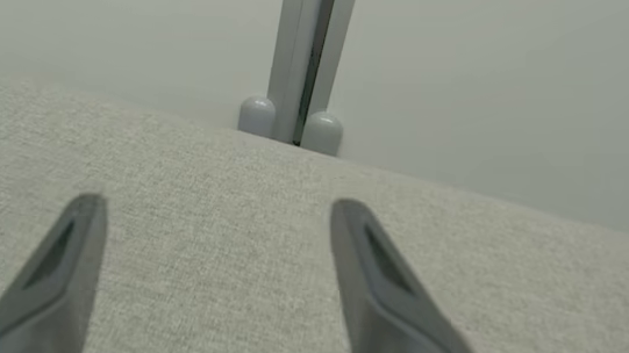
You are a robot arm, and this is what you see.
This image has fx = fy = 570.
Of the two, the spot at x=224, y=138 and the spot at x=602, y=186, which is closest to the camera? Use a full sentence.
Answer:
Out of the spot at x=224, y=138 and the spot at x=602, y=186, closest to the camera is the spot at x=224, y=138.
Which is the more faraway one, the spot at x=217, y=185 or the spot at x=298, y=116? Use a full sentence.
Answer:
Between the spot at x=298, y=116 and the spot at x=217, y=185, the one that lies farther from the camera is the spot at x=298, y=116.
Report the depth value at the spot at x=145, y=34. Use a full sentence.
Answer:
The range from the camera to the spot at x=145, y=34 is 57.2 centimeters.
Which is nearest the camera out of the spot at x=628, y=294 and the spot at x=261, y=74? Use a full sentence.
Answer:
Depth-wise, of the spot at x=628, y=294 and the spot at x=261, y=74, the nearer is the spot at x=628, y=294.
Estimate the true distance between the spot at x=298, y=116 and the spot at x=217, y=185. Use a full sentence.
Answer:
The spot at x=217, y=185 lies at a distance from the spot at x=298, y=116 of about 35.6 centimeters.
